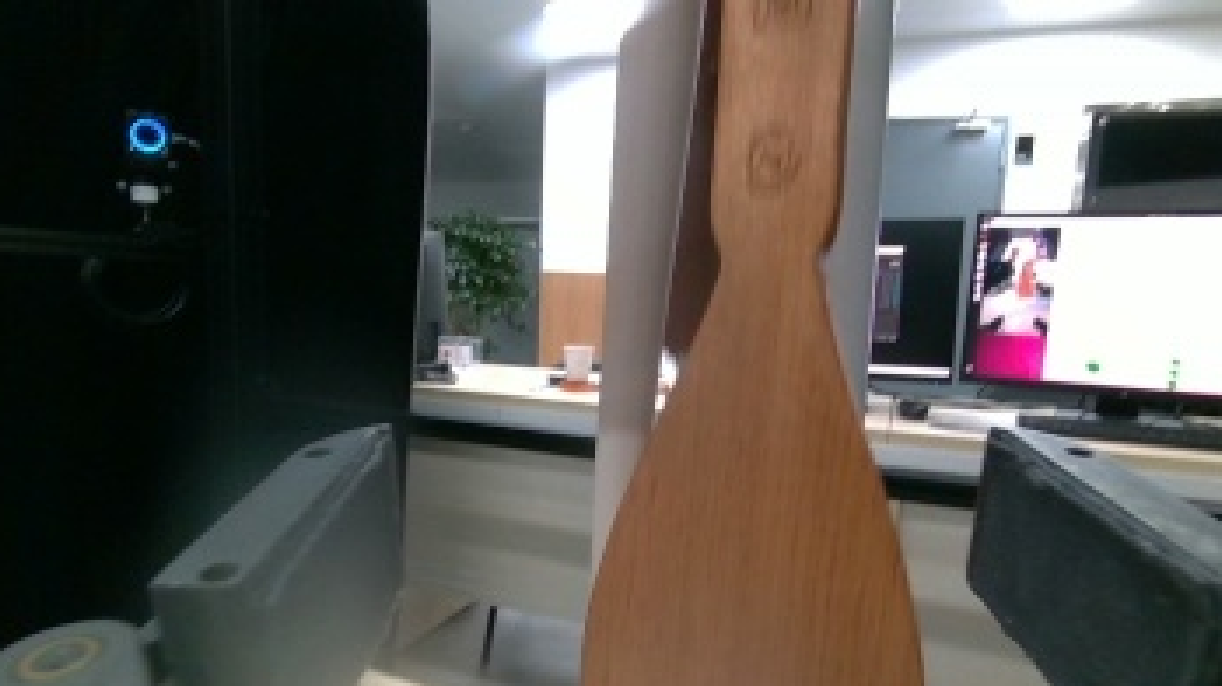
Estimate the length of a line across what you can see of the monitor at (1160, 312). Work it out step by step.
Actual span: about 34.4 cm
Edge pixels: (1160, 215), (1160, 400)
Span in the image = 400 - 215 = 185 px
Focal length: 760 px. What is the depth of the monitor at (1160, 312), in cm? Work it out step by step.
Distance = focal length * actual span / span in the image = 760 * 34.4 / 185 = 141.3 cm
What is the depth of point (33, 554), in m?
1.24
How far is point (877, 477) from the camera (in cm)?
14.1
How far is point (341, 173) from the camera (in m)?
1.36
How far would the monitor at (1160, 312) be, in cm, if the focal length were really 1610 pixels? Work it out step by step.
Distance = focal length * actual span / span in the image = 1610 * 34.4 / 185 = 299.4 cm
